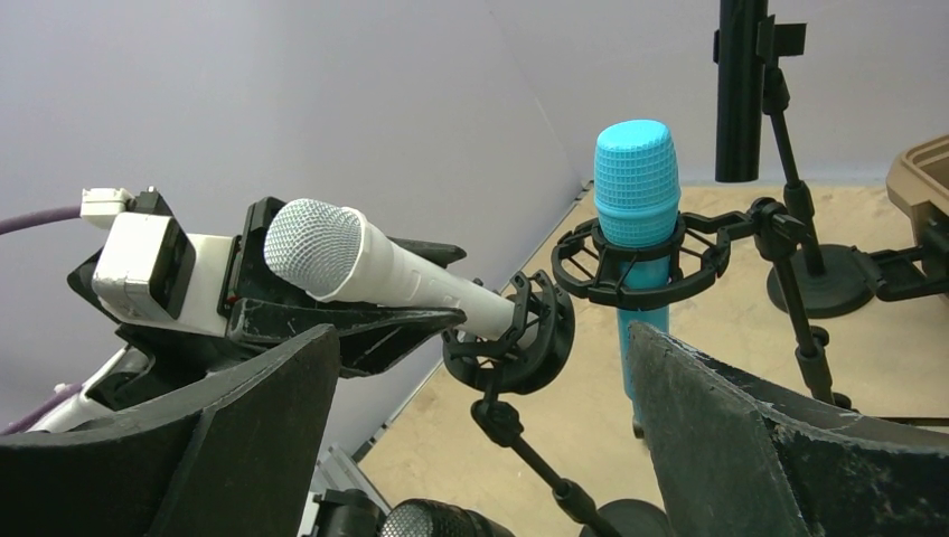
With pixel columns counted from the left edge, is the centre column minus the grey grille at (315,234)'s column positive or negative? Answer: Positive
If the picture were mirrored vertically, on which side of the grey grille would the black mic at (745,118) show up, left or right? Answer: Right
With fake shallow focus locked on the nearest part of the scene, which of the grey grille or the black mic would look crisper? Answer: The grey grille
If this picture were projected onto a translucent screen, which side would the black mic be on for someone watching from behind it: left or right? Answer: Left
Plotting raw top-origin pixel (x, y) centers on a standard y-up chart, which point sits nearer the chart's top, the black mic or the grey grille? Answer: The grey grille
